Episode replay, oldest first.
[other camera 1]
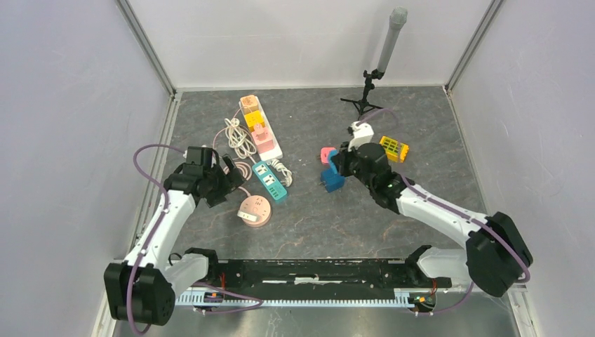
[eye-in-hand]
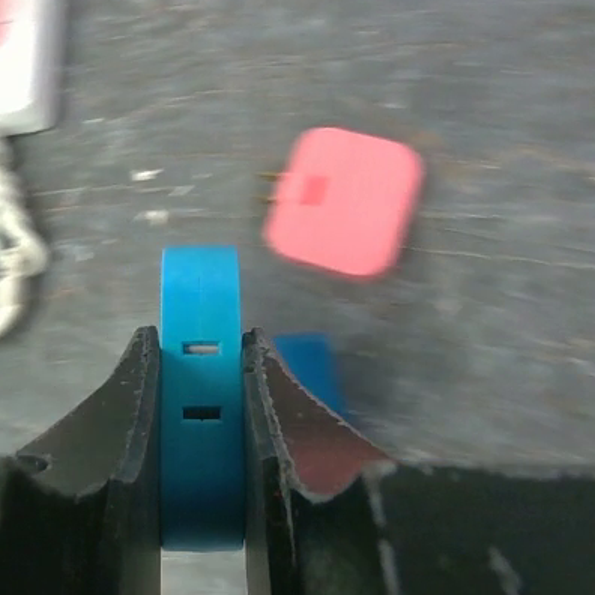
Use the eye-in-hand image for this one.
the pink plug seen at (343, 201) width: 62 mm
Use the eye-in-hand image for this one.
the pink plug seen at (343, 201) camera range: 288 mm
